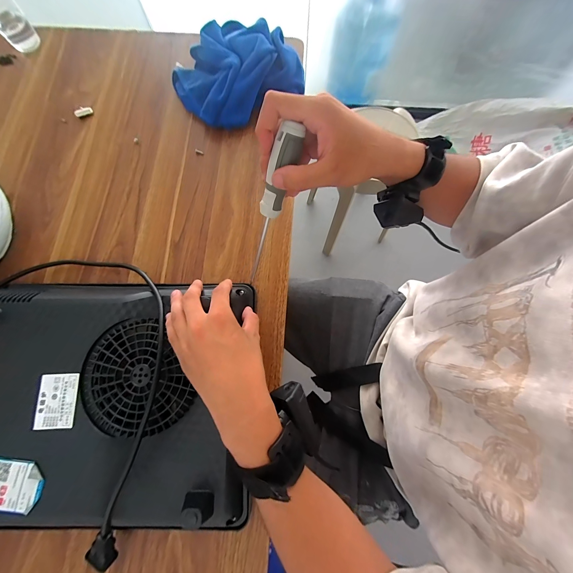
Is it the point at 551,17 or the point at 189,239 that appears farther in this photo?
the point at 551,17

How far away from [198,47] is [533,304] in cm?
57.8

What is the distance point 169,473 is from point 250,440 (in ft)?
0.426

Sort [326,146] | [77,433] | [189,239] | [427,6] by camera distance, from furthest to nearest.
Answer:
[427,6] → [189,239] → [77,433] → [326,146]

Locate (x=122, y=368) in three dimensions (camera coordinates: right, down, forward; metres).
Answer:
(-0.182, 0.091, 0.292)

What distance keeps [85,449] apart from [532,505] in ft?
1.267

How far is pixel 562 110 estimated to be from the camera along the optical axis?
106.1 centimetres

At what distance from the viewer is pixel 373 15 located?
1.047 metres

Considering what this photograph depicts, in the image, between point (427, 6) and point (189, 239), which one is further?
point (427, 6)

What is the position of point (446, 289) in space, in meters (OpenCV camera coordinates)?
(0.223, 0.004, 0.369)

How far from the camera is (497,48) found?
1042mm

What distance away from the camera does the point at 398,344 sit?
1.181 feet

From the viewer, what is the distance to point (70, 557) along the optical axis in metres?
0.295

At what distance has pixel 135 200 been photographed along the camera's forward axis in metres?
0.406

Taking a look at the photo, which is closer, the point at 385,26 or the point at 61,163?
the point at 61,163

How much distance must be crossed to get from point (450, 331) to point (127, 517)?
0.401 metres

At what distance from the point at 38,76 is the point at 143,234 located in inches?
15.30

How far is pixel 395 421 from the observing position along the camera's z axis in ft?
1.106

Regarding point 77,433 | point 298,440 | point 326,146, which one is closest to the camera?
point 326,146

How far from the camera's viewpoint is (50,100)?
460 millimetres

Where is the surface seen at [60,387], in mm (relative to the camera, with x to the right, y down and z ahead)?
(-247, 110, 289)

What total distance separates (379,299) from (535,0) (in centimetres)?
127.1

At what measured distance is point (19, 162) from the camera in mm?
425
